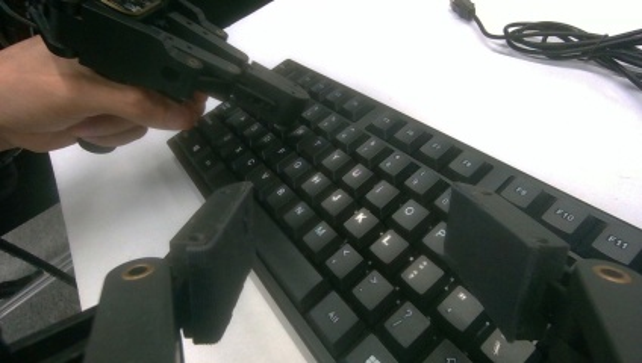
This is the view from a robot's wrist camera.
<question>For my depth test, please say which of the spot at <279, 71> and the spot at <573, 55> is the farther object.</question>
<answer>spot at <279, 71></answer>
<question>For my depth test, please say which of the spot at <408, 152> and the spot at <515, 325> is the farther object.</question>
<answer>spot at <408, 152></answer>
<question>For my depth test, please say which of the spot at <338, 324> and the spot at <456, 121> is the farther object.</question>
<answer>spot at <456, 121></answer>
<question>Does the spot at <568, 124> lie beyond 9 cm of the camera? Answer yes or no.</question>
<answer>yes</answer>
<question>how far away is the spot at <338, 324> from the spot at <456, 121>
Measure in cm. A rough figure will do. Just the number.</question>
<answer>15</answer>
